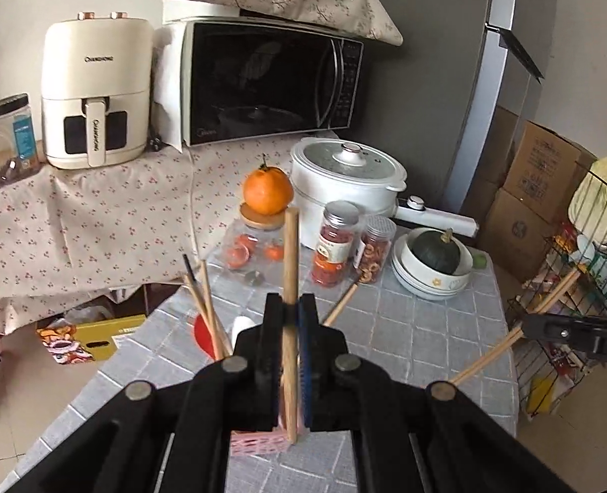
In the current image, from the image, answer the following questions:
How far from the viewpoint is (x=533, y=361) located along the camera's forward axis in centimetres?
53.9

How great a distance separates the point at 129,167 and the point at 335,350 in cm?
58.4

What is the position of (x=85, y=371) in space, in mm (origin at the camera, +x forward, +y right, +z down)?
(542, -495, 299)

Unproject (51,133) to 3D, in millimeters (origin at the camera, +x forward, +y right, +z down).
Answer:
(400, -463, -200)

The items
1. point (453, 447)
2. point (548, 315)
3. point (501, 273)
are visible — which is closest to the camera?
point (453, 447)

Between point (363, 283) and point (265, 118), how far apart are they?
39.8 centimetres

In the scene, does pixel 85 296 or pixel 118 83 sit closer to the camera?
pixel 118 83

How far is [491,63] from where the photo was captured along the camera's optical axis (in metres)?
0.562

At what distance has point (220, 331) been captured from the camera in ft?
0.856

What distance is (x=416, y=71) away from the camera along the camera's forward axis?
73.0cm

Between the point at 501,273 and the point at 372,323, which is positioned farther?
the point at 501,273

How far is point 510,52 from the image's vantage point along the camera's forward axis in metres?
0.527

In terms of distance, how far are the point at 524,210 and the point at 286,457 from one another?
1.178m

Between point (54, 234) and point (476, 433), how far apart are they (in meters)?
0.659

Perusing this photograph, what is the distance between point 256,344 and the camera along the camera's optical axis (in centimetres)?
8.8

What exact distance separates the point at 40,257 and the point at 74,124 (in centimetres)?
27.3

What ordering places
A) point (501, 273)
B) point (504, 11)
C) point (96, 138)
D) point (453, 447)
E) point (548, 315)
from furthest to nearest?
point (501, 273)
point (504, 11)
point (96, 138)
point (548, 315)
point (453, 447)

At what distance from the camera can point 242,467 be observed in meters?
0.286

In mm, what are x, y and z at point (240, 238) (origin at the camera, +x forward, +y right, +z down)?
(501, -103, -12)

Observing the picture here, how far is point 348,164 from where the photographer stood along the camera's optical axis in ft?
1.875

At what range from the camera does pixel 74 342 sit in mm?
508

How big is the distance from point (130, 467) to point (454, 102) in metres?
0.886

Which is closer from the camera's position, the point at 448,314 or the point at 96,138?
the point at 96,138
